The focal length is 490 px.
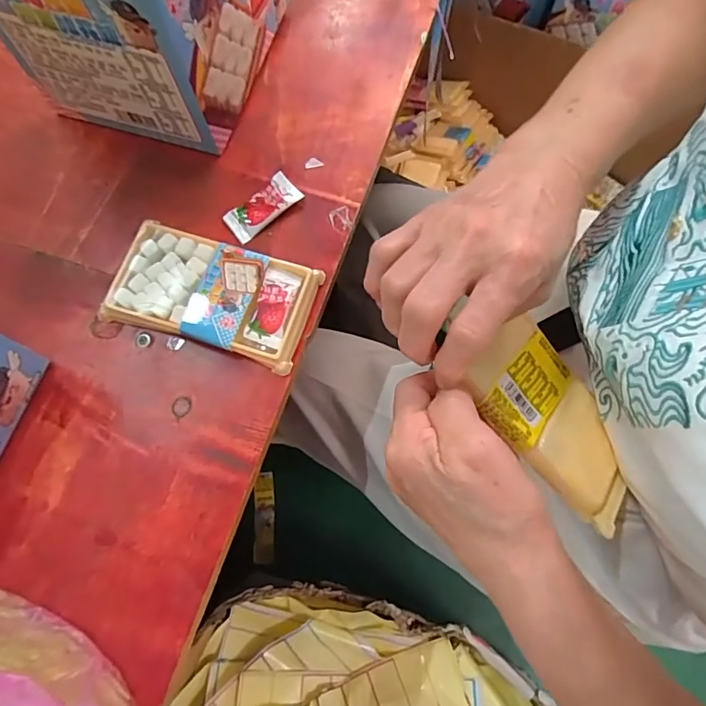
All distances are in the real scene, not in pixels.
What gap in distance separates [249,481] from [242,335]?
0.095m

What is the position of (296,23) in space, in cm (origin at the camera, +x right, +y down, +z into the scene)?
(-4.9, -28.8, 42.5)

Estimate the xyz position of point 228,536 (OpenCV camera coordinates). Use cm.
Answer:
(-7.5, 11.1, 29.5)

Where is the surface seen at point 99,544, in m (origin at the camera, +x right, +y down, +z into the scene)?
(-0.152, 0.115, 0.292)

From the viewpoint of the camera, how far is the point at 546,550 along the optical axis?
0.690 ft

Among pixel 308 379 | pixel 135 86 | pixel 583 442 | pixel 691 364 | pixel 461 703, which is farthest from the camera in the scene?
pixel 461 703

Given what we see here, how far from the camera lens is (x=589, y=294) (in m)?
0.276

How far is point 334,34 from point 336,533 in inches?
32.87

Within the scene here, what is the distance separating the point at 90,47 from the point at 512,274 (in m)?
0.297

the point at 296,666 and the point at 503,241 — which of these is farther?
the point at 296,666

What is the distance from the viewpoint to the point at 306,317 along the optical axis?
1.095 feet

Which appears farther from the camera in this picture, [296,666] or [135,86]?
[296,666]

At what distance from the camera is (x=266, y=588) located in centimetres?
61.9

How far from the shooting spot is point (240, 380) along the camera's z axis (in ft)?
1.066

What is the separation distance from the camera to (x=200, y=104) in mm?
332

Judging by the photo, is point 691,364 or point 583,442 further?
point 583,442

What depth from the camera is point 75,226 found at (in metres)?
0.359

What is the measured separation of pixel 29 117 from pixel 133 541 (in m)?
0.342

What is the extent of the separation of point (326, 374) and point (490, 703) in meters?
0.566

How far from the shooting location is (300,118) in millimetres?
390

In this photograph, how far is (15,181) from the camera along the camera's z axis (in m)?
0.370

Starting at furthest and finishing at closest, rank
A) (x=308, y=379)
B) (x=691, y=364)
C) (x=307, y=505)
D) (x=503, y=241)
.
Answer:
(x=307, y=505), (x=308, y=379), (x=503, y=241), (x=691, y=364)

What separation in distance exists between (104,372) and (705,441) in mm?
331
